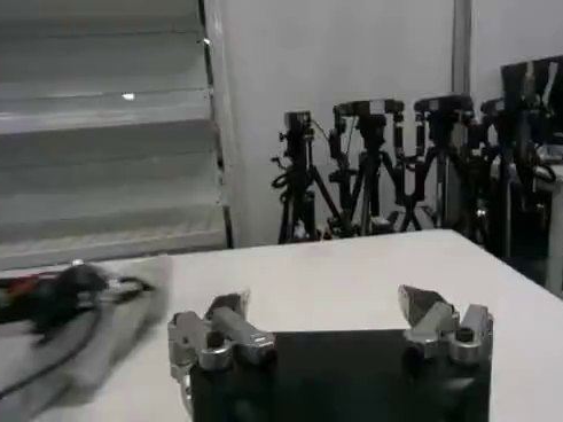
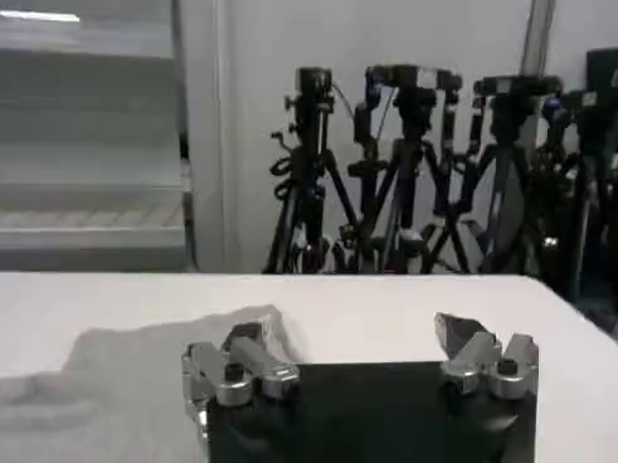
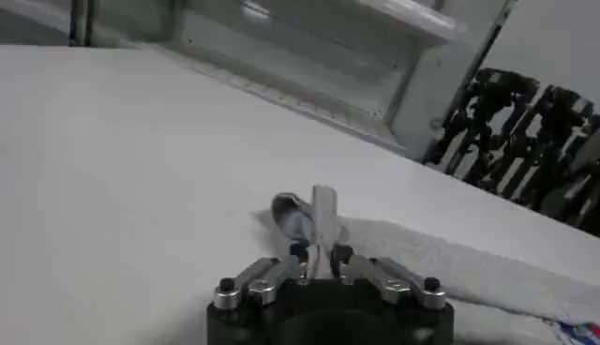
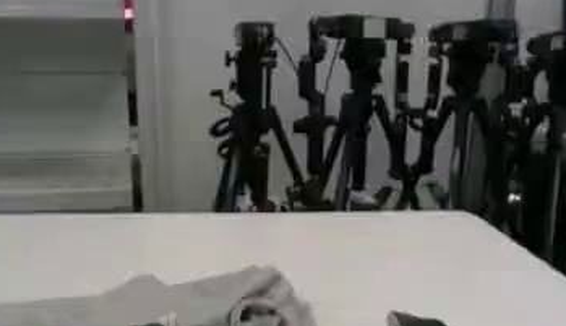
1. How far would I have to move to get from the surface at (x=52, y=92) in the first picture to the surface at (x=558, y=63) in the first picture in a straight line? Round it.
1.9 m
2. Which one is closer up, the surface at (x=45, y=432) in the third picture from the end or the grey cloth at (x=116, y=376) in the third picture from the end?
The surface at (x=45, y=432) in the third picture from the end
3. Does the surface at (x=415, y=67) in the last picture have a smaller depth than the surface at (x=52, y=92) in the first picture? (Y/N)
N
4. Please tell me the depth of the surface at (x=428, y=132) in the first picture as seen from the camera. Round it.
1.5 m
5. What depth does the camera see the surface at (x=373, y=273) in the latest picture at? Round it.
0.5 m
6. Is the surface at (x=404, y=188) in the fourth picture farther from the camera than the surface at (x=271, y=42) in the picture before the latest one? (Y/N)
Y
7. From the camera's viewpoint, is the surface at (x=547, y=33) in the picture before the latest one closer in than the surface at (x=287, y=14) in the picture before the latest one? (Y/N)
N
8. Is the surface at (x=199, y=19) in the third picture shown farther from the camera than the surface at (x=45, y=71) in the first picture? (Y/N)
N
